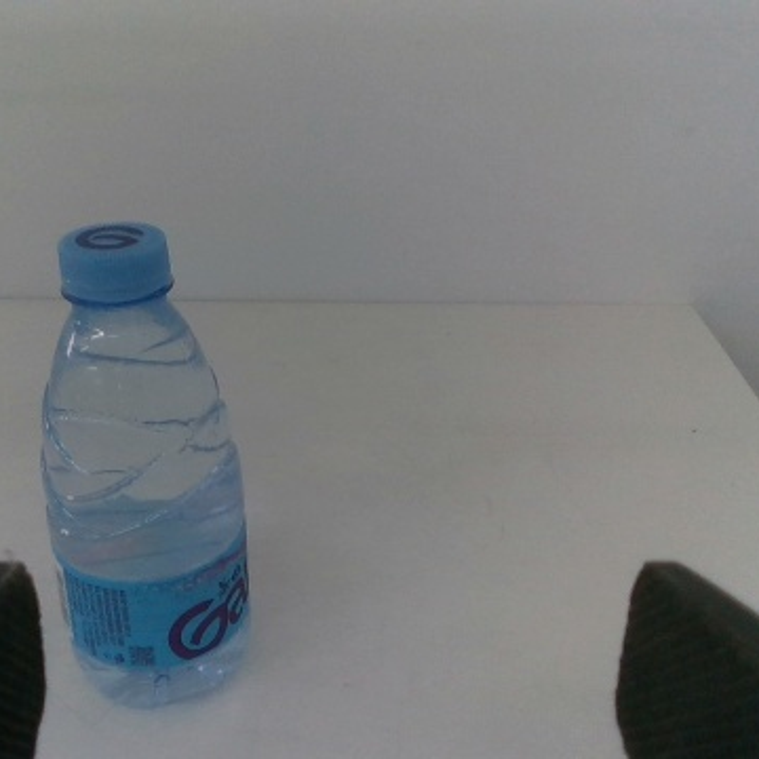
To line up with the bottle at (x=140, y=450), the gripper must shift left.
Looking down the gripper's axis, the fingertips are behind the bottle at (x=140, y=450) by 0.158 meters.
